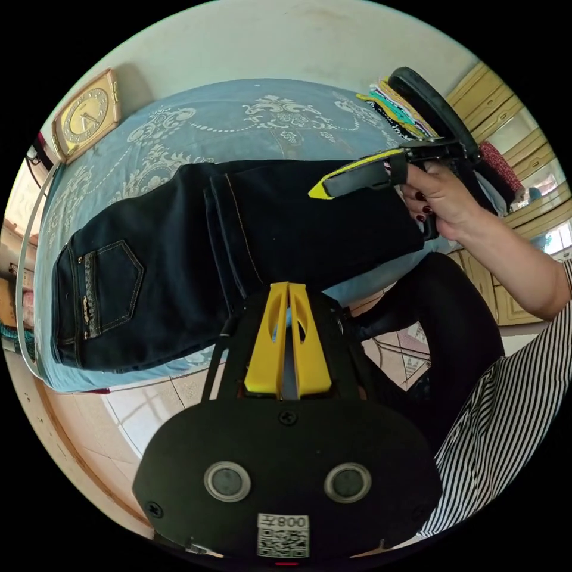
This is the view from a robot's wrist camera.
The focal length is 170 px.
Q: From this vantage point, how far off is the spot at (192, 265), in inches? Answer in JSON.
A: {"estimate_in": 9.9}
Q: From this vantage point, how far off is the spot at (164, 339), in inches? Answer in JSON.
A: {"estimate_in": 8.9}
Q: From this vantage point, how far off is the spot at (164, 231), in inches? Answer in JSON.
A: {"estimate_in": 9.9}
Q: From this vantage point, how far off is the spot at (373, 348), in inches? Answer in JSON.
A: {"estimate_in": 39.3}
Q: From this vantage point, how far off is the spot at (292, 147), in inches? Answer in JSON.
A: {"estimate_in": 14.5}
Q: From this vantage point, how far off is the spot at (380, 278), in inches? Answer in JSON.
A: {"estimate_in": 14.2}
